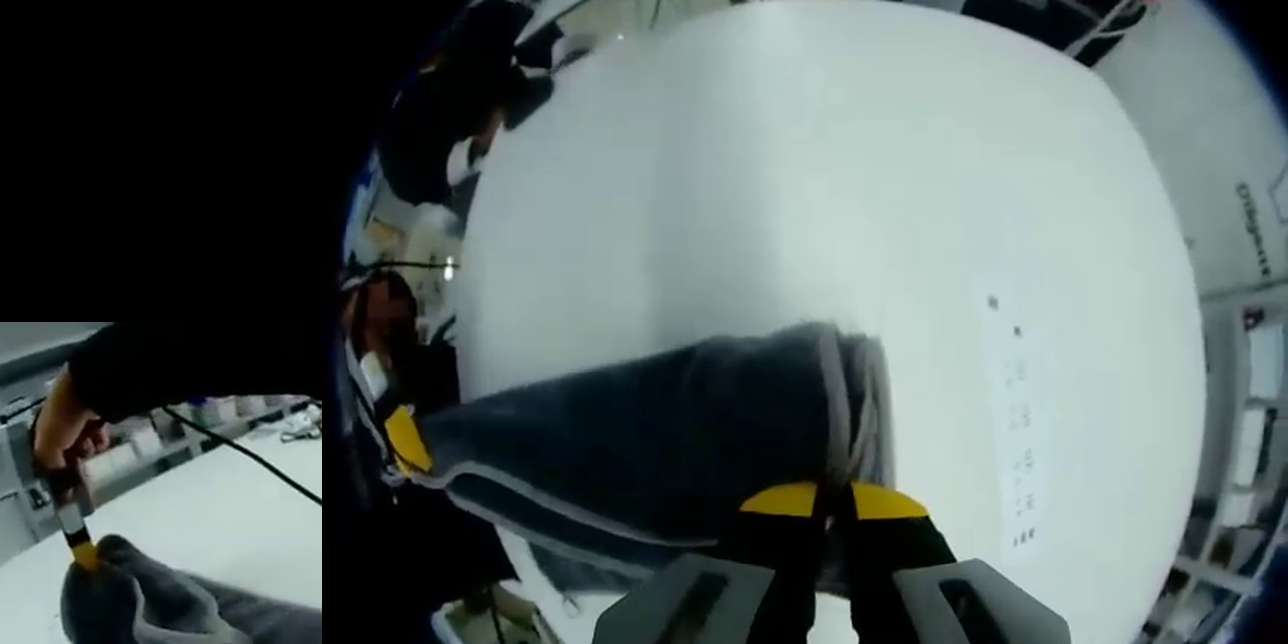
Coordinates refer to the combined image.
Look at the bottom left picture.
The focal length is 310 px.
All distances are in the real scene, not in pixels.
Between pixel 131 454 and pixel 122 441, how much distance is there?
1.064 feet

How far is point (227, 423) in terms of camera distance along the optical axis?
3.041 m

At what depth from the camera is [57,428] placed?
251mm

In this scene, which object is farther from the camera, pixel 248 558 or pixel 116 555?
pixel 248 558

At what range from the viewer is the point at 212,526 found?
1.963ft

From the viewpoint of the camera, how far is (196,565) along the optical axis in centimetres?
46.6

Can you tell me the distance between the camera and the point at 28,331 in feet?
8.313

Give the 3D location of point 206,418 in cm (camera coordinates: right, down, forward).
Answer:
(47.4, -70.4, 327.3)

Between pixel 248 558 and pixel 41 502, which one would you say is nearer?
pixel 248 558

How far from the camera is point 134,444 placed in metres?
2.807

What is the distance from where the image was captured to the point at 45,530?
2.554m

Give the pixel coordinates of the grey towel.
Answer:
(248, 641)

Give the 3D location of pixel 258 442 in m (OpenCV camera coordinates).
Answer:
(0.409, -0.178, 1.275)

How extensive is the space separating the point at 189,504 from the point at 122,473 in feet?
6.027

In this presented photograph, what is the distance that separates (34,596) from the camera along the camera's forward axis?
1.988 feet

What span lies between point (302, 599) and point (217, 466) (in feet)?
2.728

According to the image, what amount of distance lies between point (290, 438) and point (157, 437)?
1899 mm

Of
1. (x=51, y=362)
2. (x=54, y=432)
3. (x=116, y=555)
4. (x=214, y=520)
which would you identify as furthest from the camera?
(x=51, y=362)
